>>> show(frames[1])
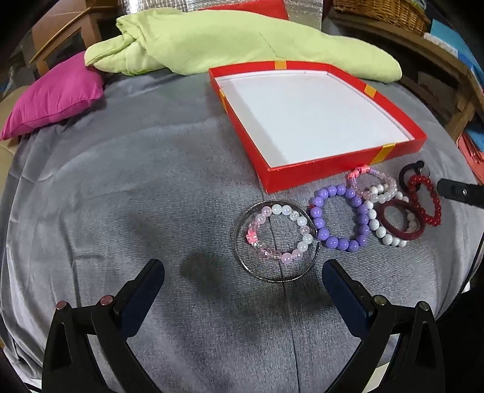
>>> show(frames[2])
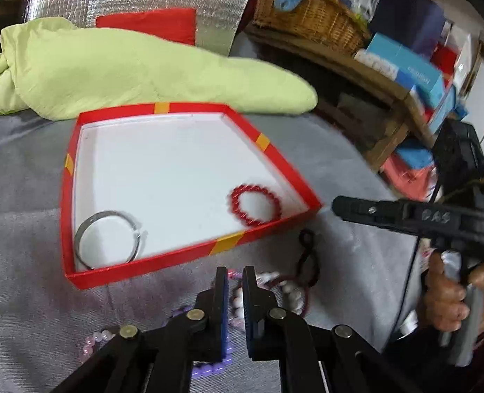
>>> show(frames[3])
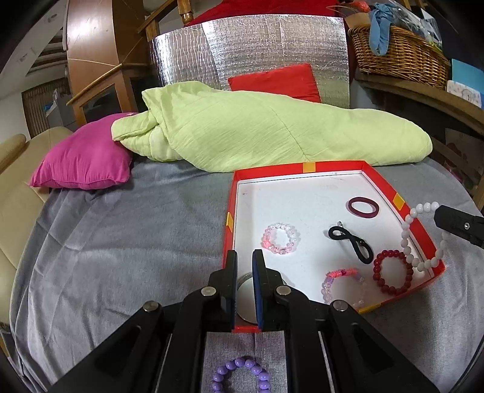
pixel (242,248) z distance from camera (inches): 9.2
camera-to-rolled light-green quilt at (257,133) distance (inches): 14.0
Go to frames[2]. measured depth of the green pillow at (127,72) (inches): 11.6
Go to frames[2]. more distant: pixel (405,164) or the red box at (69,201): pixel (405,164)
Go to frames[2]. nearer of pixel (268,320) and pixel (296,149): pixel (268,320)
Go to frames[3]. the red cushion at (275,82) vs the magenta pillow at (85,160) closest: magenta pillow
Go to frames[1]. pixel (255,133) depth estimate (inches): 7.5
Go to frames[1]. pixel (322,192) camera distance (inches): 5.7
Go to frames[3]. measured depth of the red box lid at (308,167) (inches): 12.9
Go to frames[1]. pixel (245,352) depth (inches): 3.8
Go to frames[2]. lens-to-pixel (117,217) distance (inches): 7.1
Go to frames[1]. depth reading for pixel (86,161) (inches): 8.1
